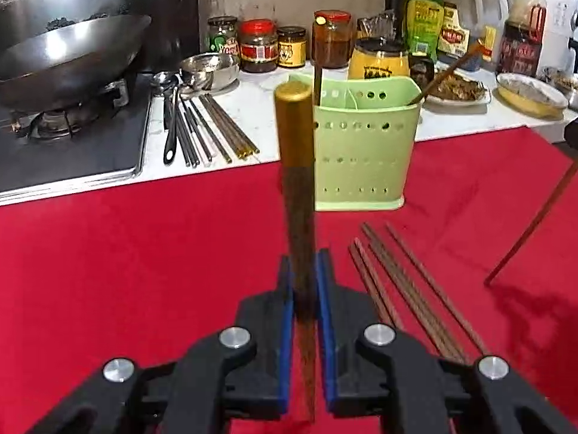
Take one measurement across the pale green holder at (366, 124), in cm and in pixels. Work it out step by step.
True span ≈ 15.3 cm
Edge pixels: (367, 79), (367, 210)
Span in the image = 210 − 79 = 131 px
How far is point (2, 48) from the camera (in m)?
0.612
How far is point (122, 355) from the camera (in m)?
0.261
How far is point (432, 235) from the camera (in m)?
0.386
